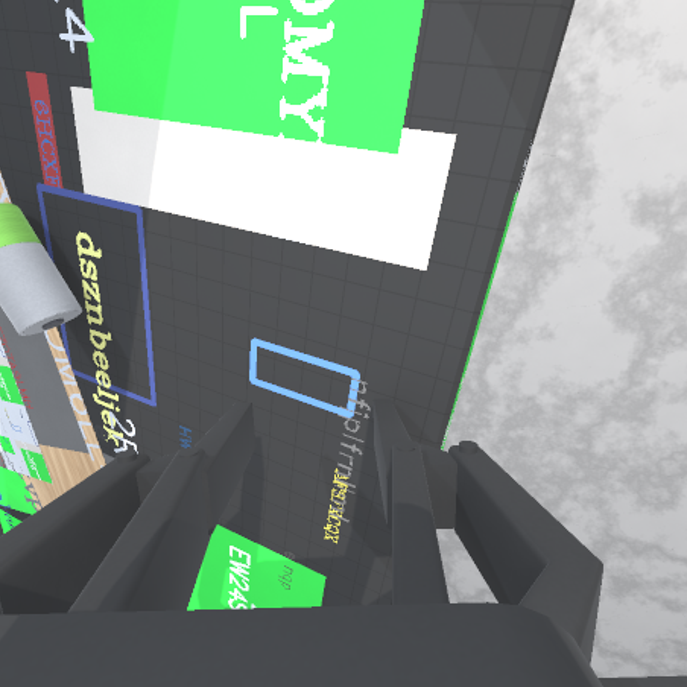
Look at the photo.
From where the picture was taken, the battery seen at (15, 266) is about 17.4 centimeters away.
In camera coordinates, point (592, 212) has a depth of 62.5 centimeters.
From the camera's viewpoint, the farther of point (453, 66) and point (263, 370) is point (263, 370).
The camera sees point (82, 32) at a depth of 15.0 centimeters.
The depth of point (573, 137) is 60.7 centimeters.
